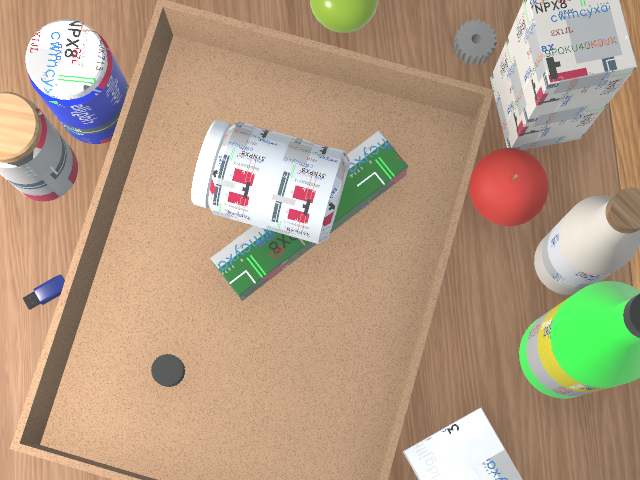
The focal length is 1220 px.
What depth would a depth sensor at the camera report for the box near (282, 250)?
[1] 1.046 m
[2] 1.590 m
1

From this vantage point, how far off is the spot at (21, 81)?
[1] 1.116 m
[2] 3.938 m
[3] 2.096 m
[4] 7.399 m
1

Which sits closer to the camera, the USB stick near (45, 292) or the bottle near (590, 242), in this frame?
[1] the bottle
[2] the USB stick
1

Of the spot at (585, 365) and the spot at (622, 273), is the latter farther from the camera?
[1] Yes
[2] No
1

